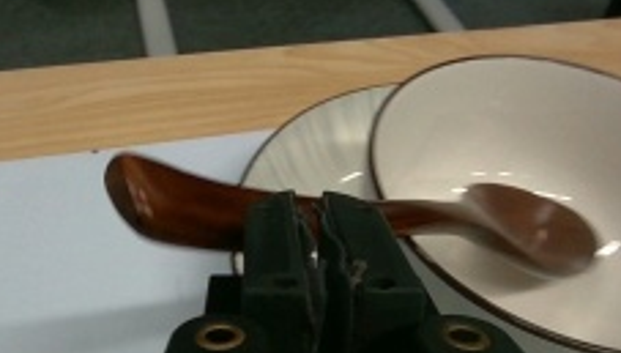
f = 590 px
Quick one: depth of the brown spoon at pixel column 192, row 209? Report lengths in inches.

The camera is 4.3 inches from the brown spoon at pixel column 192, row 209.

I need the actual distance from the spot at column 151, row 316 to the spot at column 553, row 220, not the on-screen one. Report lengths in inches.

approx 5.3 inches

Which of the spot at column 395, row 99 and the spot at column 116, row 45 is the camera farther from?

The spot at column 116, row 45 is the farther one.

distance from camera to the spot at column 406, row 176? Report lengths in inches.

The camera is 7.3 inches from the spot at column 406, row 176.

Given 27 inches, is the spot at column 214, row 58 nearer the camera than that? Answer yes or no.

yes

